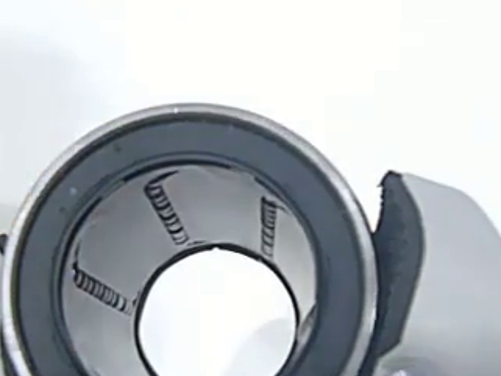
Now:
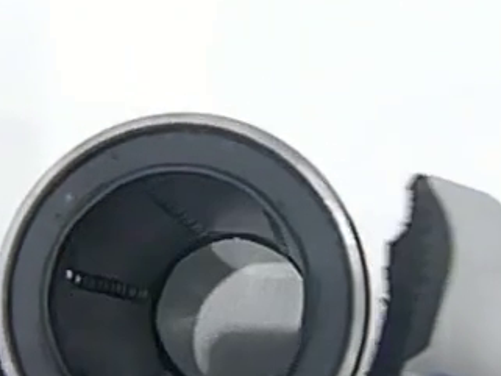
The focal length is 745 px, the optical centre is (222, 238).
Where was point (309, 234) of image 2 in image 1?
moved
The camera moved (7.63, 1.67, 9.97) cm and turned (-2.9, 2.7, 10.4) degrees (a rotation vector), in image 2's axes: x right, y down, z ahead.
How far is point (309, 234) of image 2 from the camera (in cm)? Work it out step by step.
Same point in image 1: it moved, so can't triangulate
Estimated depth ≈ 9.6 cm
